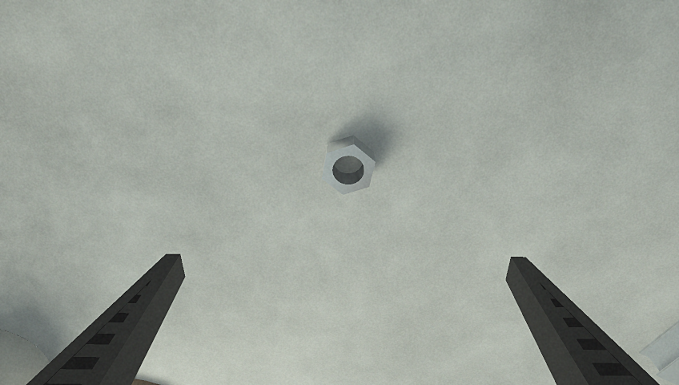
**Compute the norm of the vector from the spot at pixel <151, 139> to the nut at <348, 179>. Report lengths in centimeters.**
8.1 cm

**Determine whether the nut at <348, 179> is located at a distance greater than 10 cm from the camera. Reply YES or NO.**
YES

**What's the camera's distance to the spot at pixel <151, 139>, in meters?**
0.170 m

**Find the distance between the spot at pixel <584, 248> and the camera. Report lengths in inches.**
7.6 in

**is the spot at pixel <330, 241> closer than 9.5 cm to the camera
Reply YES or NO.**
NO

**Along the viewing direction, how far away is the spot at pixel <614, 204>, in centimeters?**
18.2 cm

